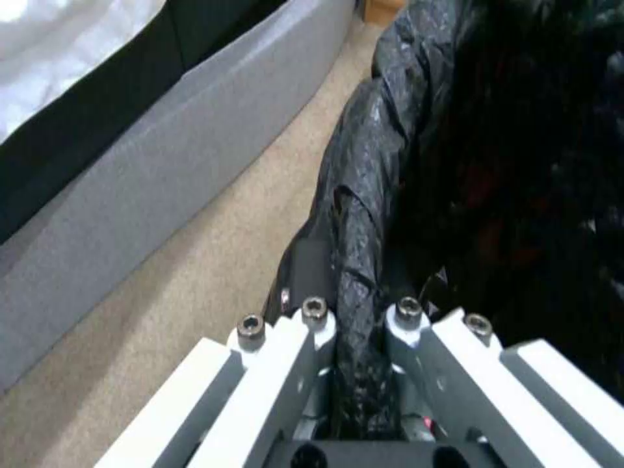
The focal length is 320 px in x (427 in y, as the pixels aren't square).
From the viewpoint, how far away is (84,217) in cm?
41.7

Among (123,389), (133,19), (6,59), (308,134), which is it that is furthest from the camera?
(308,134)

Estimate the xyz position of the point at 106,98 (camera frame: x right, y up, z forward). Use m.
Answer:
(-0.254, 0.123, 0.381)

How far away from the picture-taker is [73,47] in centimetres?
29.0

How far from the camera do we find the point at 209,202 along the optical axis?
0.62 meters

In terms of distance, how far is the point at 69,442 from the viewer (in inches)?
16.22

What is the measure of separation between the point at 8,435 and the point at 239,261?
351mm

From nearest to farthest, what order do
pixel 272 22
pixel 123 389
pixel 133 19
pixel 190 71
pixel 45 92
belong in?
pixel 45 92 < pixel 133 19 < pixel 123 389 < pixel 190 71 < pixel 272 22

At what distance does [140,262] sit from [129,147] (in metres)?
0.17

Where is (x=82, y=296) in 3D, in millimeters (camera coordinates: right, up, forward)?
(-348, -71, 467)

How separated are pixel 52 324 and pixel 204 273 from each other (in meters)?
0.21

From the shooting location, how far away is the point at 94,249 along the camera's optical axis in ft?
1.48

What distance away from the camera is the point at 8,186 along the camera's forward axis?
0.31 metres

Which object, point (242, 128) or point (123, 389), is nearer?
point (123, 389)

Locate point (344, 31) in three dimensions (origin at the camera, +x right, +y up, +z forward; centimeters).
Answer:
(8.6, 43.1, 89.6)

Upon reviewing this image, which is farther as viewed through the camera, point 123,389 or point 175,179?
point 175,179

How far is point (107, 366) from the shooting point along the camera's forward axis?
1.516 feet

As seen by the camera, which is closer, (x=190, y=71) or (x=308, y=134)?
(x=190, y=71)

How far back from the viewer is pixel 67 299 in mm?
447

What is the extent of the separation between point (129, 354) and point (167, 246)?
0.498 feet

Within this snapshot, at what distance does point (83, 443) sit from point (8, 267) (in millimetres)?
193

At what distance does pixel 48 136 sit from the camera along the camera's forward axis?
33.0 centimetres

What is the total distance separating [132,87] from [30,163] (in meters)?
0.14
